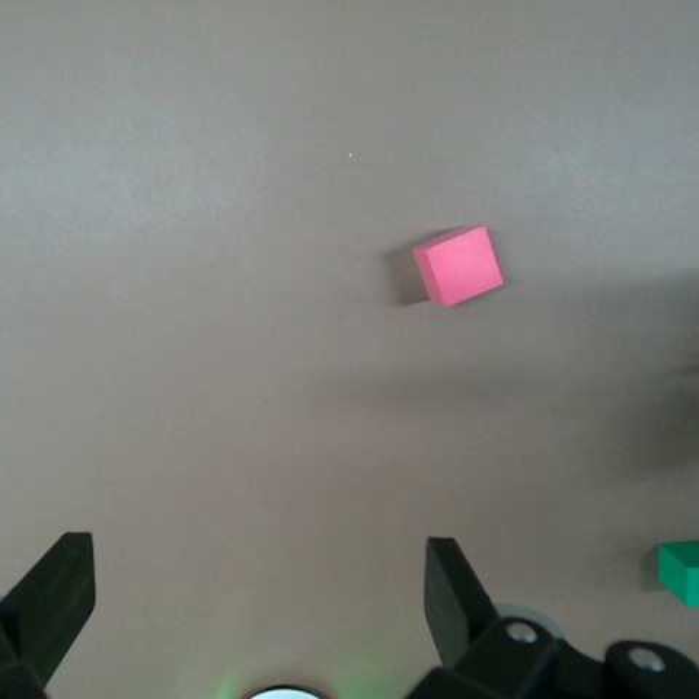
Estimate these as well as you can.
Prompt: Say whether the pink foam cube @ (457,262) is less than 20 cm from the pincer tips. Answer yes or no.
Response: no

